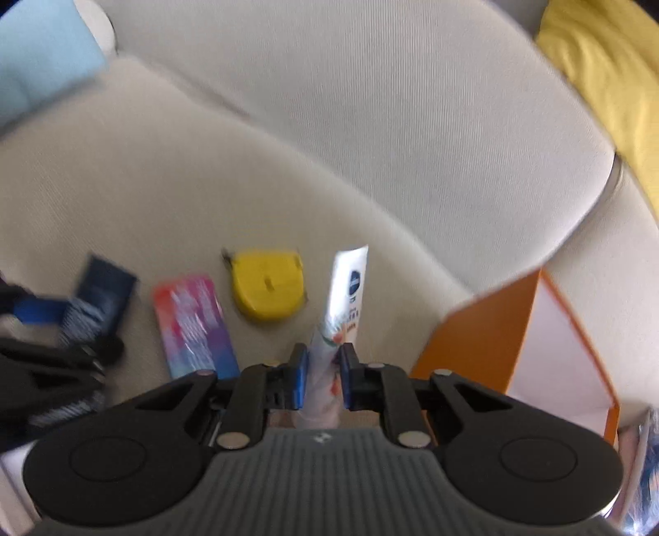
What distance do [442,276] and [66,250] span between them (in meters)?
0.383

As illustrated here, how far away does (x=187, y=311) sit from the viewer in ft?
0.601

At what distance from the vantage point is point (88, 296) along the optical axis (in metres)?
0.147

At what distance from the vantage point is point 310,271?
10.47 inches

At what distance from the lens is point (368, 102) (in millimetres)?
298

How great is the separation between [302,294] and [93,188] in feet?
0.698

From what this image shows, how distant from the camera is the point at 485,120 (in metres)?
0.271

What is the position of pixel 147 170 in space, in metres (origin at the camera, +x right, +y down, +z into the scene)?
(-0.164, -0.098, 0.245)

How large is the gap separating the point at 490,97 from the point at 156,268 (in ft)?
1.184

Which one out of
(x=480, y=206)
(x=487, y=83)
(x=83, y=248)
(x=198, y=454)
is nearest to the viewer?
(x=198, y=454)

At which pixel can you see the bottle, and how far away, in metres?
(103, 297), 0.151 metres

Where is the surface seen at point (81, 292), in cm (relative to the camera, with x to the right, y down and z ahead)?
(-14.6, 1.1, 14.6)

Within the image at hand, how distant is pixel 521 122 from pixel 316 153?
0.243 metres

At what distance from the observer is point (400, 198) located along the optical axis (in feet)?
1.119

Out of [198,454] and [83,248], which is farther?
[83,248]

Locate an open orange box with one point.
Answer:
(486, 330)

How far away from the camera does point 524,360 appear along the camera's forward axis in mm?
240

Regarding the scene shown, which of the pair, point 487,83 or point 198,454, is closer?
point 198,454

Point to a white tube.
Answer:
(348, 289)

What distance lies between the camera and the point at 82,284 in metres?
0.149
